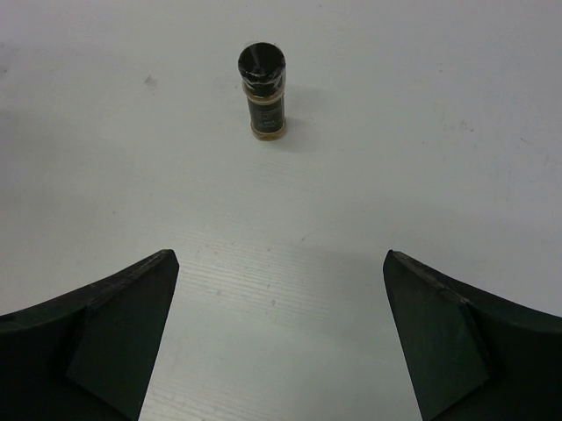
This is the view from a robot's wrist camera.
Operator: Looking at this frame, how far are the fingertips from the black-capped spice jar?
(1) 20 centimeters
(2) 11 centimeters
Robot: (1)
